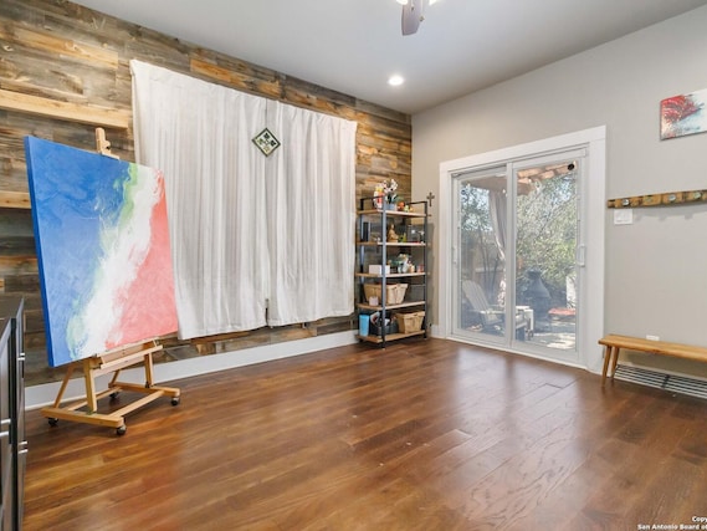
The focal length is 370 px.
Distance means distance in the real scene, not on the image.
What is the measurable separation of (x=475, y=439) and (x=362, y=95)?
12.3ft

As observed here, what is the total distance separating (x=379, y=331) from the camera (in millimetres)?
4307

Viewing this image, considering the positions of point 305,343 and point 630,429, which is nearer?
point 630,429

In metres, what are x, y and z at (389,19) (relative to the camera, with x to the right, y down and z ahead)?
(0.28, -1.90, 2.87)

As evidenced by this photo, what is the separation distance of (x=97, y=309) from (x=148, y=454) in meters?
0.90

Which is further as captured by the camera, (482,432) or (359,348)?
(359,348)

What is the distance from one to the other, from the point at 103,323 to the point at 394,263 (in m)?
3.13

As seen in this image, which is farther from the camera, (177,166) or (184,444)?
(177,166)

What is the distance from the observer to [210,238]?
3211 millimetres

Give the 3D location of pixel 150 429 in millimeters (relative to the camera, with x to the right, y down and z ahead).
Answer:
(-1236, 1001, 2239)

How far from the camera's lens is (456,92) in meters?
4.25

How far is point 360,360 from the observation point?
12.2ft

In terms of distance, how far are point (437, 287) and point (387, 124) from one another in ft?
7.10

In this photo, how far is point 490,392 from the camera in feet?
9.36

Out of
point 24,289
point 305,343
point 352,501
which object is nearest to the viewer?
point 352,501

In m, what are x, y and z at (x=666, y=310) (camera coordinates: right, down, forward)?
(2.47, 0.35, 2.97)

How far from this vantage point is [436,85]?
13.2ft

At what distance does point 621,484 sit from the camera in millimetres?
1728

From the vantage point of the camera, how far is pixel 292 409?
8.32 ft

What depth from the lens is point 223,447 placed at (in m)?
2.05

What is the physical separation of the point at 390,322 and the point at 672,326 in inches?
101

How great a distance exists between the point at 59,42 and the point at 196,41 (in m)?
1.00

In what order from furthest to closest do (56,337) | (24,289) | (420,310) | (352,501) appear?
(420,310), (24,289), (56,337), (352,501)
